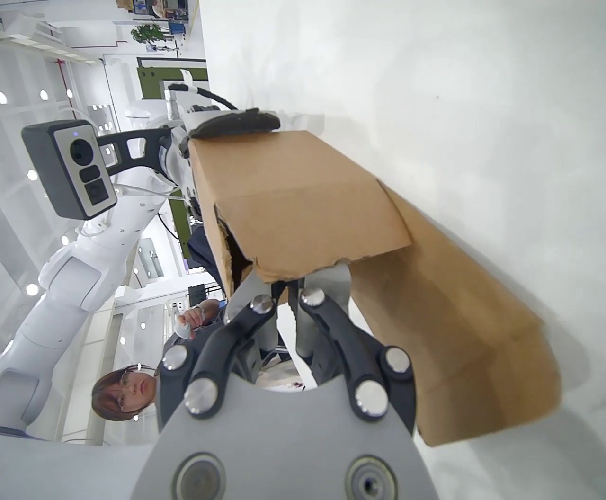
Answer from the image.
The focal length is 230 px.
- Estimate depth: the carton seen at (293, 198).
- 9.4 cm
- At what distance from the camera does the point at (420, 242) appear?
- 8.9 cm
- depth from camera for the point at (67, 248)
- 35.0 cm
